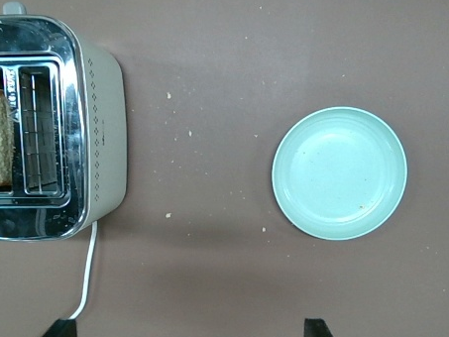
If the picture stays fixed, which way must the frame move to put the toaster in the centre, left or right?
A) left B) right
=> A
With the camera turning rightward, would whatever is at the centre of the current view leave the shot earlier or later than the toaster?
A) later B) earlier
=> A
